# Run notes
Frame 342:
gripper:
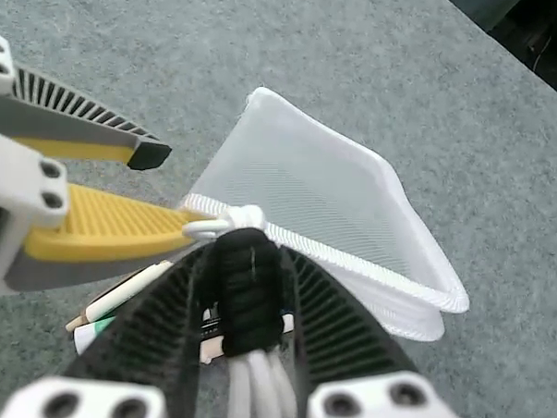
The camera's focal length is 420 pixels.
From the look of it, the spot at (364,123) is 361 millimetres from the camera.
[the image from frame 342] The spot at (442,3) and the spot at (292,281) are 428 millimetres apart.
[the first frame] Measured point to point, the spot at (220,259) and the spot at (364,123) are 266 millimetres apart.
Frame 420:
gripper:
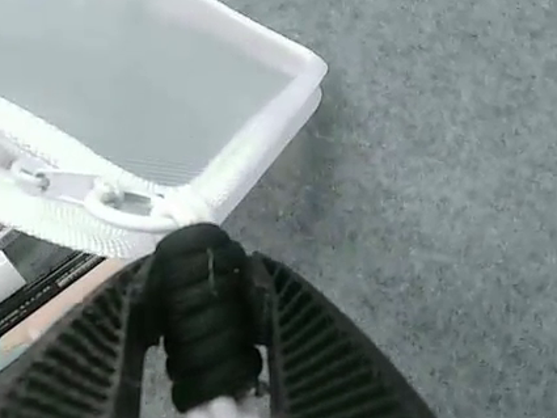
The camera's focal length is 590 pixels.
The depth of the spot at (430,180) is 328 millimetres.
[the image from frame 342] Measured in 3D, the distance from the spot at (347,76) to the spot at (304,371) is 332 millimetres.
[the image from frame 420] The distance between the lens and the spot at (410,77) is 343 millimetres.
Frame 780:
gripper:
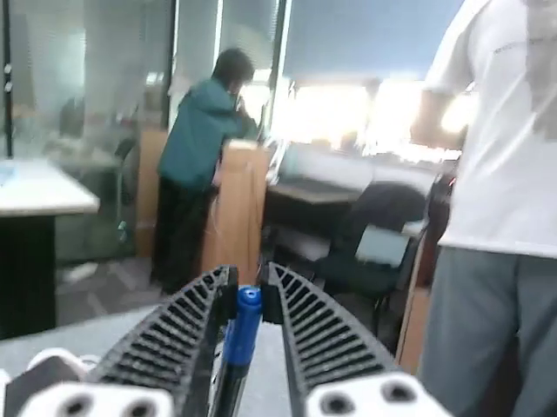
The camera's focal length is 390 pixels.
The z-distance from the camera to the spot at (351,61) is 2193 millimetres.
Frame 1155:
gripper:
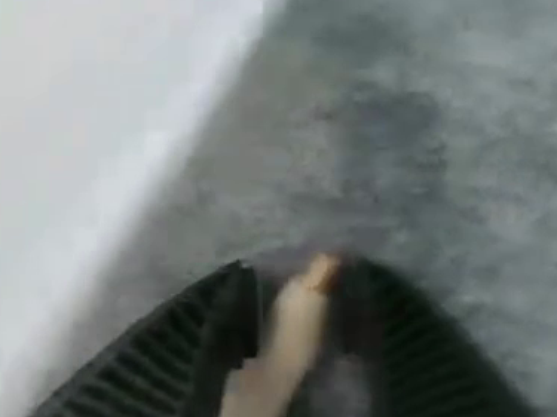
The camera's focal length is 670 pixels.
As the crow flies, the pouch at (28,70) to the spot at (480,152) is 79 millimetres.
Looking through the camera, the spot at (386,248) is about 115 millimetres away.
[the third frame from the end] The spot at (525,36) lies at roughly 366 millimetres from the camera.
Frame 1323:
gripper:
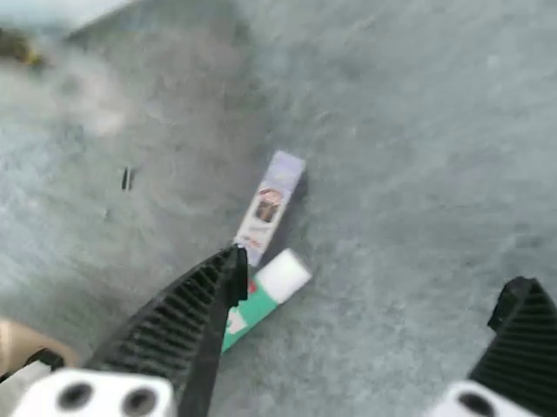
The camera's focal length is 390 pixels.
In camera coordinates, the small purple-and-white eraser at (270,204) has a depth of 201 millimetres.
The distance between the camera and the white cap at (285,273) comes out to 203 millimetres.
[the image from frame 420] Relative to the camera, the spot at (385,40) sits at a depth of 346 millimetres.
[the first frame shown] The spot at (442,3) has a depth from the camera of 435 millimetres.
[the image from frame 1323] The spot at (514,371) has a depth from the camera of 82 millimetres.
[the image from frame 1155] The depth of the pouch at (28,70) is 119 millimetres.
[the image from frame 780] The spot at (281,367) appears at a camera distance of 607 millimetres.
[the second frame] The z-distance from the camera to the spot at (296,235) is 304 millimetres.
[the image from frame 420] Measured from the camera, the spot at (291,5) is 339 millimetres away.
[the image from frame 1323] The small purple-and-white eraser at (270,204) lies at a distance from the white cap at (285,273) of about 36 millimetres.
